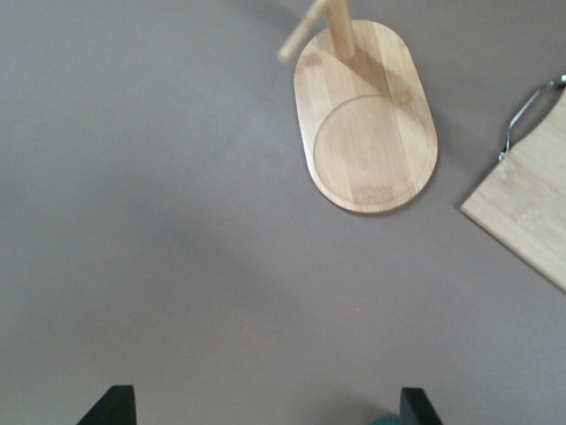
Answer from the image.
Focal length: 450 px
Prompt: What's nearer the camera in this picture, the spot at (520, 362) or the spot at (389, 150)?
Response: spot at (520, 362)

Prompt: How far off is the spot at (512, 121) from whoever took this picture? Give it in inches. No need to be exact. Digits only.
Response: 18

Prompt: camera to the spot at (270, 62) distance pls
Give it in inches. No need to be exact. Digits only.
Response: 21

